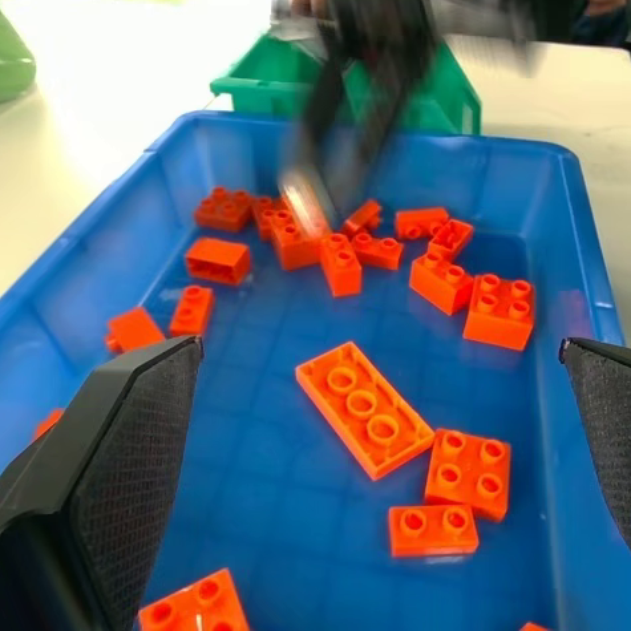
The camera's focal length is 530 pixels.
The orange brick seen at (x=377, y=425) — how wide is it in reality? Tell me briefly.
It measures about 3.0 cm.
